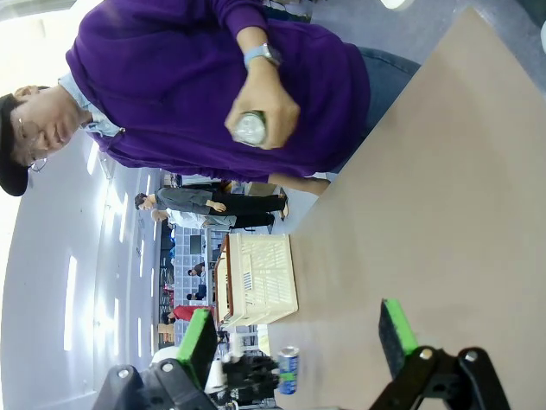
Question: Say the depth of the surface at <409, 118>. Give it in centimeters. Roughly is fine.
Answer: 47 cm

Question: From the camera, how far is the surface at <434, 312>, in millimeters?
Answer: 400 mm

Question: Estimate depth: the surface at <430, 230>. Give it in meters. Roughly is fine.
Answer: 0.42 m

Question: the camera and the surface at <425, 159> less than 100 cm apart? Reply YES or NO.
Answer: YES

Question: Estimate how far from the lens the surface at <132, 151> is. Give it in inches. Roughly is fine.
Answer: 24 in

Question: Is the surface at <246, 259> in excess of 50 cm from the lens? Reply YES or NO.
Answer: YES

